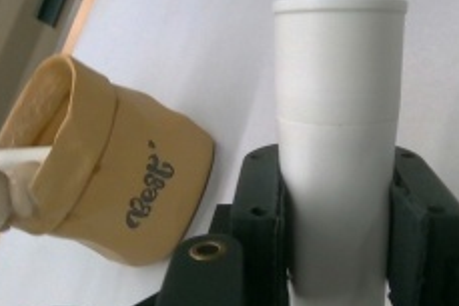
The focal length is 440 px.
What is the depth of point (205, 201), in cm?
21.7
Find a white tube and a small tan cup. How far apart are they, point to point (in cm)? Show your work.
White tube: at (339, 33), depth ≈ 6.9 cm
Small tan cup: at (119, 183), depth ≈ 18.2 cm
Gap in the image plane ≈ 8.3 cm
Depth gap = 18.2 - 6.9 = 11.3 cm
Straight-line distance = √(gap in the image plane² + depth gap²) = √(8.3² + 11.3²) = 14.0 cm
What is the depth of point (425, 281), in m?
0.073
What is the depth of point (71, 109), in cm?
16.5
